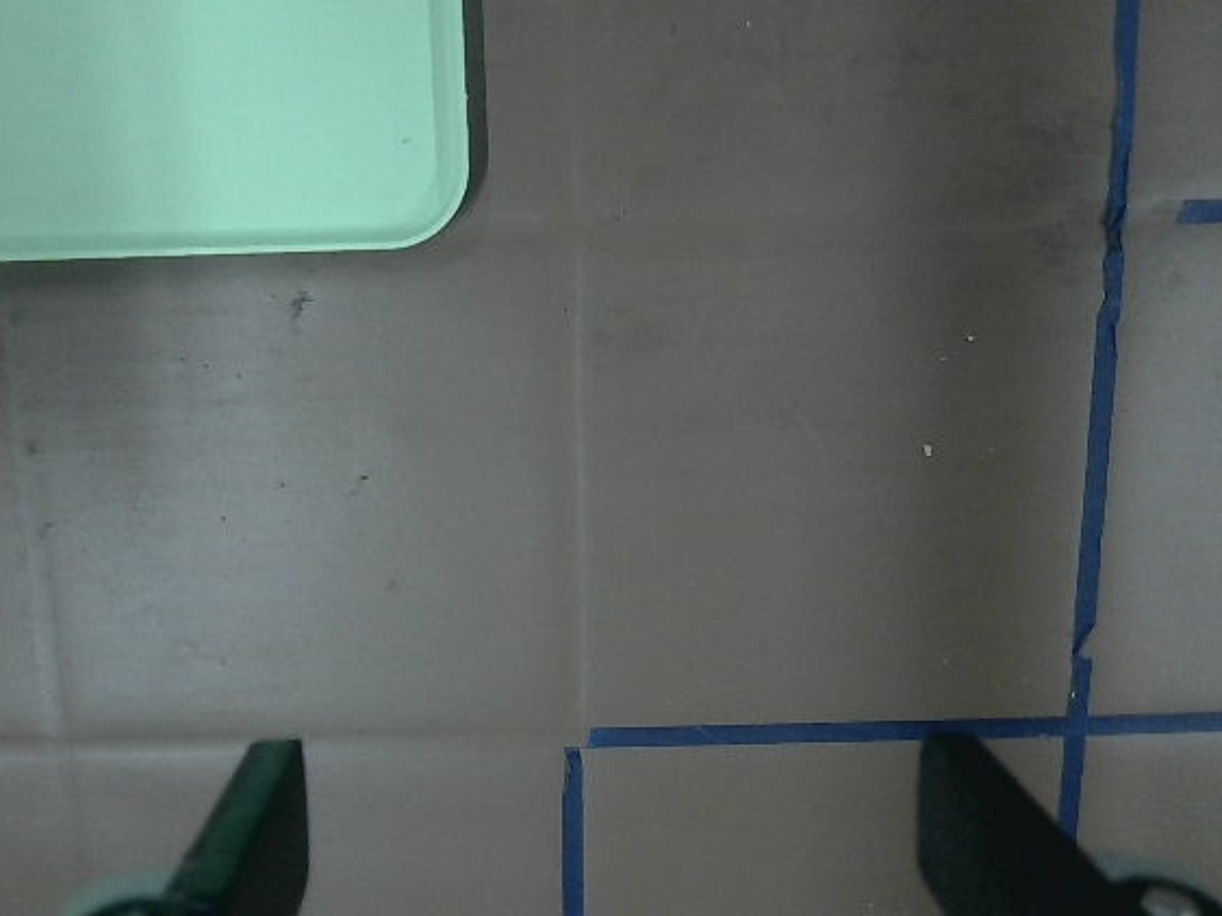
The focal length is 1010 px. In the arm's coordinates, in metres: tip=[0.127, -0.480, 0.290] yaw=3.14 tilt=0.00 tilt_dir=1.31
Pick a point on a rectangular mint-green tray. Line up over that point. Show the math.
Rectangular mint-green tray: pixel (90, 64)
Where the gripper would land: (565, 457)
Gap right in the picture: about -0.194 m
Gap up in the picture: about 0.173 m
Picture right, in the arm's axes = (cos(yaw), sin(yaw)) = (cos(3.14), sin(3.14)) = (-1.000, 0.002)
Picture up, in the arm's axes = (-sin(yaw), cos(yaw)) = (-0.002, -1.000)
Move = gap right * picture right + gap up * picture up = -0.194 * (-1.000, 0.002) + 0.173 * (-0.002, -1.000) = (0.194, -0.173) m
Target = tip + move = (0.127, -0.480) + (0.194, -0.173) = (0.321, -0.653) m
Length of the move = sqrt(0.194^2 + (-0.173)^2) = 0.260 m
Lined up before the move (within 0.02 m)? 0.260 >= 0.02, so no
